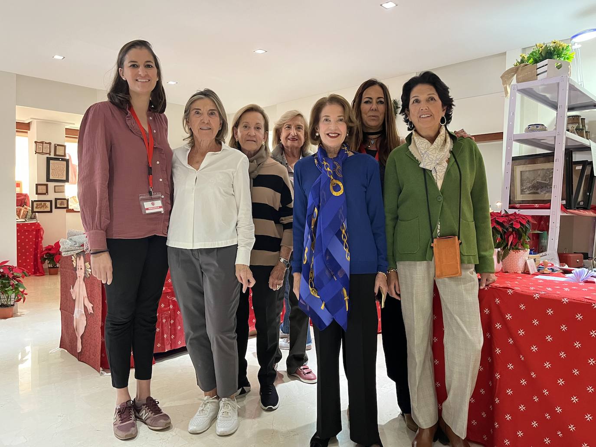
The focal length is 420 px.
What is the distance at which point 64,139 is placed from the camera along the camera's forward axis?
26.3ft

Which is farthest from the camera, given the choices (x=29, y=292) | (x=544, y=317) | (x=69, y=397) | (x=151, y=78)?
(x=29, y=292)

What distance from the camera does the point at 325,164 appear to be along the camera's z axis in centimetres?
180

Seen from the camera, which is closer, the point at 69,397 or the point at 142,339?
the point at 142,339

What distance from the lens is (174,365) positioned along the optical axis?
9.77ft

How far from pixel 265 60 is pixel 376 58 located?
139 centimetres

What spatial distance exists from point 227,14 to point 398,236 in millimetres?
3213

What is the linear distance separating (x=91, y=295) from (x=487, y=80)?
16.3 ft

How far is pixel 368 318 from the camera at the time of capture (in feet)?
5.80

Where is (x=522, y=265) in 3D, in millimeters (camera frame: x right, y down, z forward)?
(1156, 216, 2178)

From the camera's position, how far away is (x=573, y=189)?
9.64ft

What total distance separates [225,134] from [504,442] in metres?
1.86

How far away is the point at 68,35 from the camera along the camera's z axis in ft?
14.9

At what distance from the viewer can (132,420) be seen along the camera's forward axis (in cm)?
203

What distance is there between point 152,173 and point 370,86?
1.13 meters

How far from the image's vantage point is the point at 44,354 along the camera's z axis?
3.22 meters

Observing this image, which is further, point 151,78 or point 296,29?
point 296,29

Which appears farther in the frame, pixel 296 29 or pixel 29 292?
pixel 29 292

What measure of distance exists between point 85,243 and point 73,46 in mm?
3106

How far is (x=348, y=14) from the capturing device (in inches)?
157

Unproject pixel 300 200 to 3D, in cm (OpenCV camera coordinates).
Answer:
(1, -10, 188)

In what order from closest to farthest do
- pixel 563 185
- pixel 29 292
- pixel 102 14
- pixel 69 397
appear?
pixel 69 397 → pixel 563 185 → pixel 102 14 → pixel 29 292

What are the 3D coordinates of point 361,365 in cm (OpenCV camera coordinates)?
(26, 59, 176)
